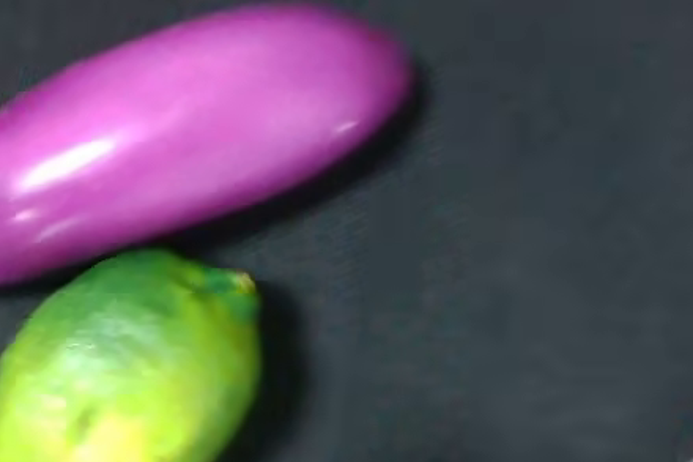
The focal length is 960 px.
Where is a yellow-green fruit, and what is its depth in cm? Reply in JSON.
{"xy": [126, 385], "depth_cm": 23.6}
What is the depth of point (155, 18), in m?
0.279
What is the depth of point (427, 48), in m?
0.282
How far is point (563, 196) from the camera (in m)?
0.290
